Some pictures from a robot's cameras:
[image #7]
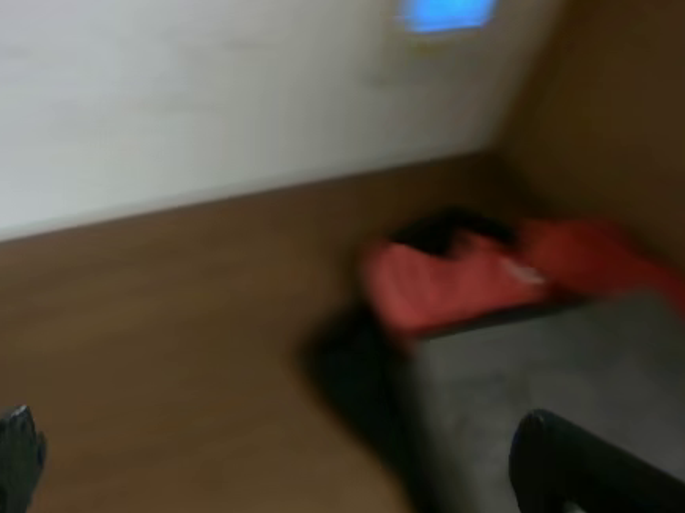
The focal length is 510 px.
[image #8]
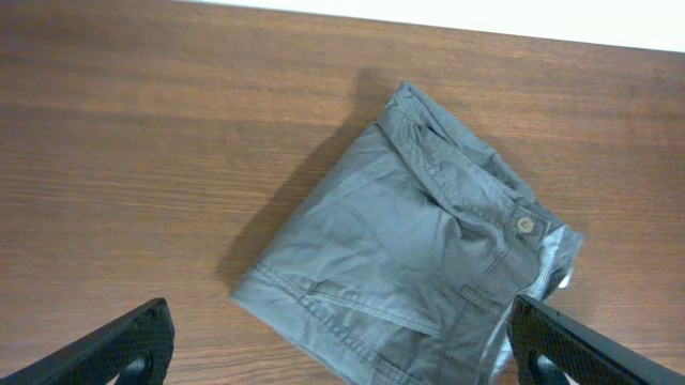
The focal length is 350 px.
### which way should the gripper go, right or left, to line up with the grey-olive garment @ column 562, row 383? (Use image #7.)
right

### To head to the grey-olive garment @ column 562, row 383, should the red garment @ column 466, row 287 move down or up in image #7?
down

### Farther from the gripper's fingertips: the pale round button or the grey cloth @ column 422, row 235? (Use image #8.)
the pale round button

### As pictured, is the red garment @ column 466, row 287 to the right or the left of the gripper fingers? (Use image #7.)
right

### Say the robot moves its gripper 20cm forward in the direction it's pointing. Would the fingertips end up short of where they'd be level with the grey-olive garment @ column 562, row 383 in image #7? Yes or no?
yes

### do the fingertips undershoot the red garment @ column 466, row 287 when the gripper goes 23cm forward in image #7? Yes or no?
yes

